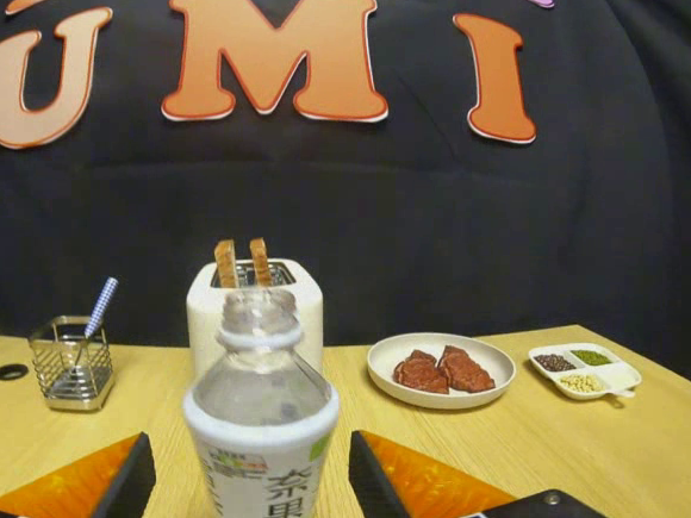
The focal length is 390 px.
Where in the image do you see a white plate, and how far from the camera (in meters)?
[493,361], 0.456 meters

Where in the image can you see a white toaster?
(201,324)

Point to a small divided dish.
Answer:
(618, 379)

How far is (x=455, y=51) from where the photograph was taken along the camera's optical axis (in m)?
0.564

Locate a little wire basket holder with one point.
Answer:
[72,364]

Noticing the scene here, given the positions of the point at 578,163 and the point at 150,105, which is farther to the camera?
the point at 578,163

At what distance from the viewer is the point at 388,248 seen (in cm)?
58.5

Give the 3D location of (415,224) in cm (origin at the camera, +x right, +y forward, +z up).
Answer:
(10.8, 58.8, 6.0)

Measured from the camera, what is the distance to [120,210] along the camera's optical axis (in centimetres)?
49.6

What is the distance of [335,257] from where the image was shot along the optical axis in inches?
22.48

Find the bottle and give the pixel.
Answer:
(261,456)

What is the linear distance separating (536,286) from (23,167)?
908 mm

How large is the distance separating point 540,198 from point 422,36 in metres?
0.370

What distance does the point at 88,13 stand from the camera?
0.426m

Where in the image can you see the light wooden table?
(612, 456)

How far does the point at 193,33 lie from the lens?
1.551ft

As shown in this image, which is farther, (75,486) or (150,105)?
(150,105)

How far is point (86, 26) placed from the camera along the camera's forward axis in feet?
1.411

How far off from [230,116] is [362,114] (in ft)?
0.629

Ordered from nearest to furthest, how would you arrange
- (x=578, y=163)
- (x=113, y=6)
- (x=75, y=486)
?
(x=75, y=486)
(x=113, y=6)
(x=578, y=163)

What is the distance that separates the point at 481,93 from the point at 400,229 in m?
0.312

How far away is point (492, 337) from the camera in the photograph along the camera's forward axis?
596 millimetres

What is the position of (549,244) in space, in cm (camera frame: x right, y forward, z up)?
(38.0, 64.8, 3.5)
